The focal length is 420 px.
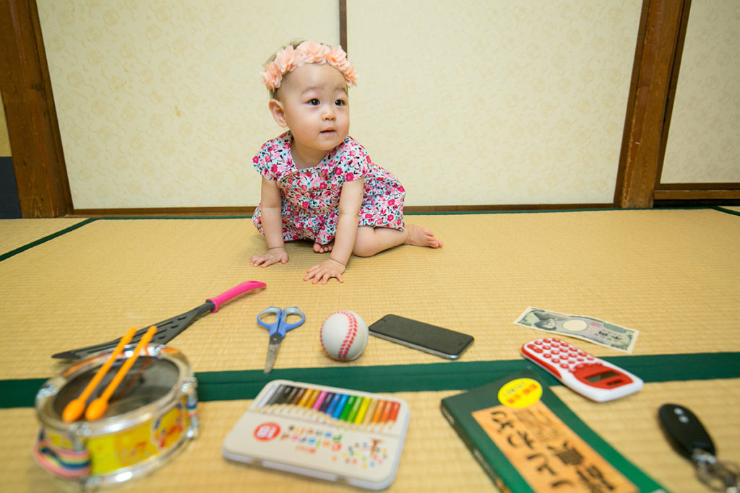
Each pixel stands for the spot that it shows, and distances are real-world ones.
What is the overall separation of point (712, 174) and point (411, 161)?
139cm

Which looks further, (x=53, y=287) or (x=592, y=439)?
(x=53, y=287)

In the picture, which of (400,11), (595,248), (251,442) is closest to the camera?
(251,442)

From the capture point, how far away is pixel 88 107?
66.7 inches

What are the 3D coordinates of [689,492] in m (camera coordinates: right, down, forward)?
(0.34, 0.27, 0.45)

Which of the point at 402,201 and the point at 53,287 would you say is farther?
the point at 402,201

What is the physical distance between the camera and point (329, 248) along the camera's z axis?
4.18 feet

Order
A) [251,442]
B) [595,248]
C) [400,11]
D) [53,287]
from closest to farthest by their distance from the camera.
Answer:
[251,442], [53,287], [595,248], [400,11]

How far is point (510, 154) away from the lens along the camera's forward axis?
186 centimetres

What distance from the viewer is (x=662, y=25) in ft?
5.59

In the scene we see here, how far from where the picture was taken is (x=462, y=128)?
1.81 metres

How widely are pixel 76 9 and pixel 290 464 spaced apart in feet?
6.28

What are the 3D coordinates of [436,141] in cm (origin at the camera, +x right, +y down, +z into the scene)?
(29, -45, 181)

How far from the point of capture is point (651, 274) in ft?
3.52

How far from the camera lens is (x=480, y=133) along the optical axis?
5.98 feet

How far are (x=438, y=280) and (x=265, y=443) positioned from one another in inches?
25.2

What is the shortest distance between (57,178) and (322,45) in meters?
1.43

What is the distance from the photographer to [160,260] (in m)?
1.18

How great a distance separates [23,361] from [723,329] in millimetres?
1266

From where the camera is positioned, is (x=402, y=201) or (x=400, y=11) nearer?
(x=402, y=201)

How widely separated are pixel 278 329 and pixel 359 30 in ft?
4.37

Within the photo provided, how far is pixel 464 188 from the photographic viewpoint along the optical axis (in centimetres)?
188

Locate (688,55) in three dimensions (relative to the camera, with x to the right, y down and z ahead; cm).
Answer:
(134, -81, 175)
